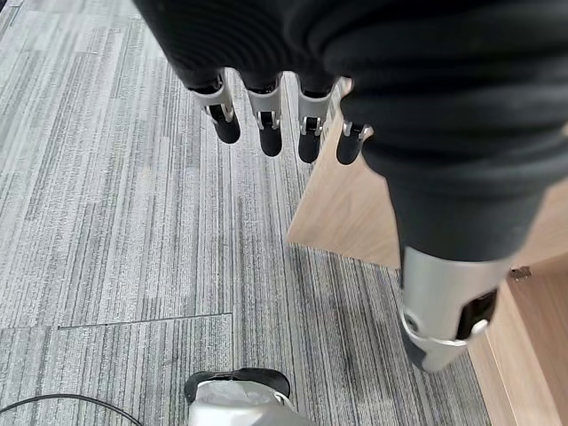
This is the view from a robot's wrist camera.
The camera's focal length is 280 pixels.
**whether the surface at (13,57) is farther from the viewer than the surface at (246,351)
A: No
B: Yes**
B

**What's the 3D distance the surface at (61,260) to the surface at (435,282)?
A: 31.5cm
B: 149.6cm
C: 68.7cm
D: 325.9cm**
C

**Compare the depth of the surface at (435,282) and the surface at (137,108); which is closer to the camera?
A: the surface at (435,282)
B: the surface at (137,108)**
A

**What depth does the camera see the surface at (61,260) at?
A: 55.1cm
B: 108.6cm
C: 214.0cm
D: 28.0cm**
A

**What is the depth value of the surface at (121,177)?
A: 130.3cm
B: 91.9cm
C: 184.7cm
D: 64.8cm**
D

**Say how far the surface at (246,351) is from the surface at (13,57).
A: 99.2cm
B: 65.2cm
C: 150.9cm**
A

